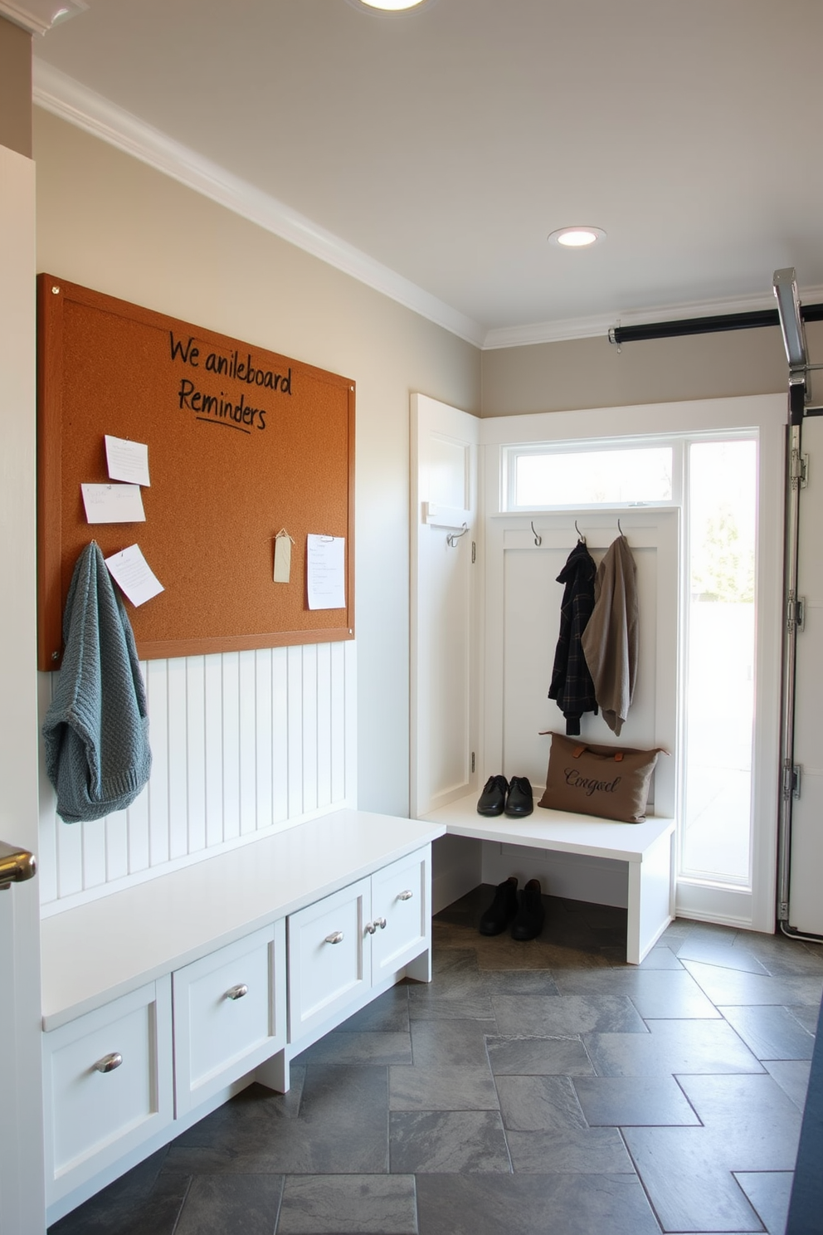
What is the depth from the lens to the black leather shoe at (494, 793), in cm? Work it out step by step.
Edges: (497, 775), (489, 817)
Physical size across the line of sight ≈ 17.4 cm
Apparent size = sqrt((497 - 489)^2 + (817 - 775)^2) = 43 px
Focal length ≈ 900 px
Distance from the camera = focal length * physical size / apparent size = 900 * 17.4 / 43 = 364.2 cm
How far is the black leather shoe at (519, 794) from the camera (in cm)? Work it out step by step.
Edges: (519, 776), (519, 817)
Physical size across the line of sight ≈ 16.5 cm
Apparent size = 817 - 776 = 41 px
Distance from the camera = focal length * physical size / apparent size = 900 * 16.5 / 41 = 362.2 cm
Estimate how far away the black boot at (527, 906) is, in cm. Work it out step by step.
Edges: (538, 880), (522, 942)
Physical size across the line of sight ≈ 25.1 cm
Apparent size = sqrt((538 - 522)^2 + (942 - 880)^2) = 64 px
Distance from the camera = focal length * physical size / apparent size = 900 * 25.1 / 64 = 353.0 cm
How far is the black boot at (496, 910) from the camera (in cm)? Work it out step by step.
Edges: (516, 877), (486, 936)
Physical size across the line of sight ≈ 26.5 cm
Apparent size = sqrt((516 - 486)^2 + (936 - 877)^2) = 66 px
Distance from the camera = focal length * physical size / apparent size = 900 * 26.5 / 66 = 361.4 cm
